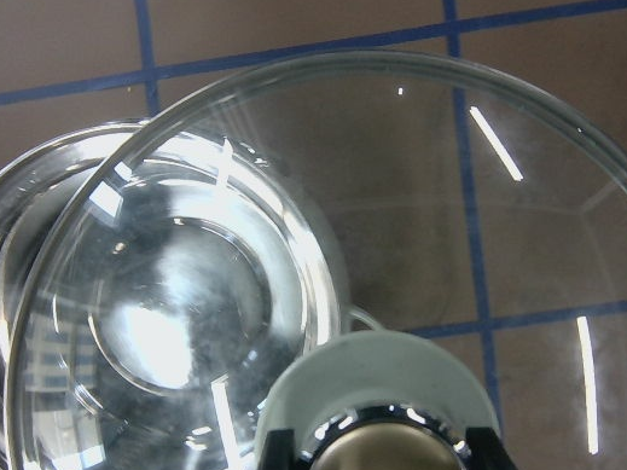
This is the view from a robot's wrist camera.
Compare the depth of pixel (x=157, y=0) and pixel (x=156, y=270); which is closer to the camera?
Options: pixel (x=157, y=0) | pixel (x=156, y=270)

pixel (x=156, y=270)

Pixel (x=565, y=468) — depth?
Options: 27cm | 11cm | 42cm | 17cm

42cm

farther from camera: pixel (x=360, y=367) than pixel (x=359, y=121)?
Options: No | Yes

No

How far apart, point to point, are pixel (x=360, y=367) and pixel (x=565, y=468)?
Options: 19cm | 35cm

35cm

Pixel (x=558, y=29) — depth?
Options: 110cm | 67cm | 41cm

41cm

From the viewpoint of this shot, is pixel (x=429, y=463) under 30cm away?
Options: Yes | No

Yes

